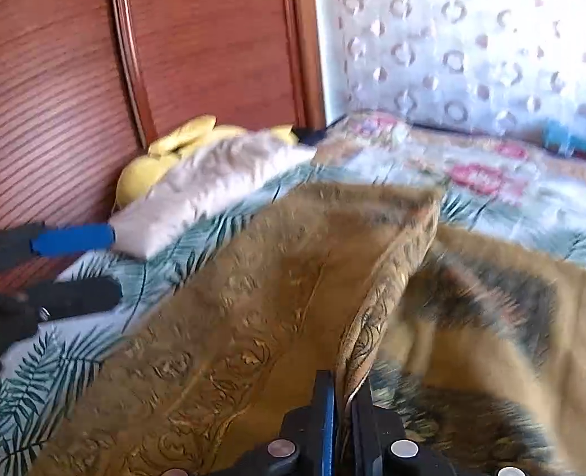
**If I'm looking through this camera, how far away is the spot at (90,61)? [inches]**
Somewhere near 25.2 inches.

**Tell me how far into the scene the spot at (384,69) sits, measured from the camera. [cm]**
About 192.3 centimetres.

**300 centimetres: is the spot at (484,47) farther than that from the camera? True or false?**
False

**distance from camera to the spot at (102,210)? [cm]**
Its depth is about 78.4 centimetres.

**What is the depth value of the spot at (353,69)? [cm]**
The depth is 205.3 centimetres.

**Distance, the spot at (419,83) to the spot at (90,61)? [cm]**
Roughly 174.5 centimetres in a straight line.

